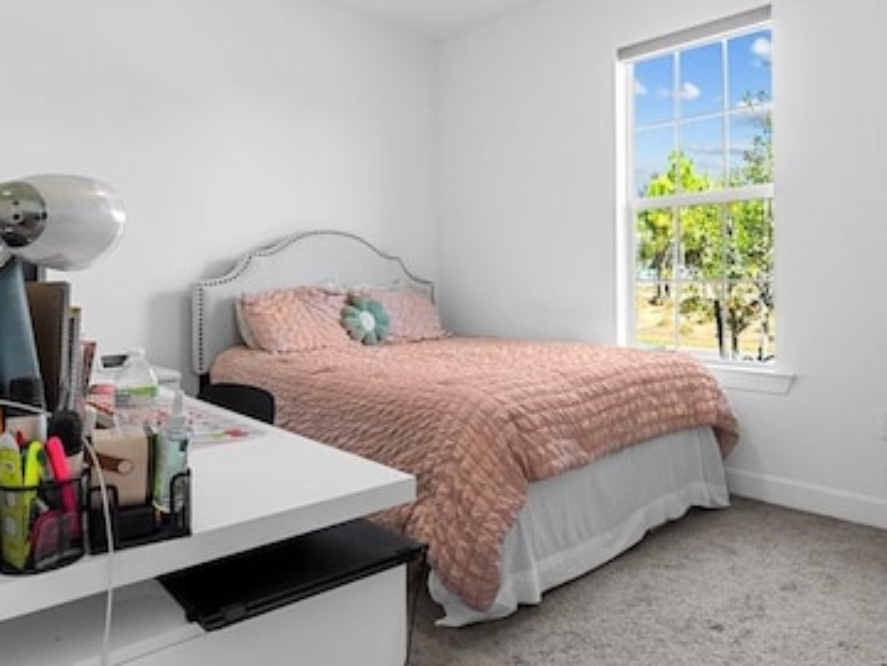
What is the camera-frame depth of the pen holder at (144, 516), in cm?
91.0
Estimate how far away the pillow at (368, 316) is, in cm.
394.2
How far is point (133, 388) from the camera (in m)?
1.85
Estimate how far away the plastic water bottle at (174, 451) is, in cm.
93.2
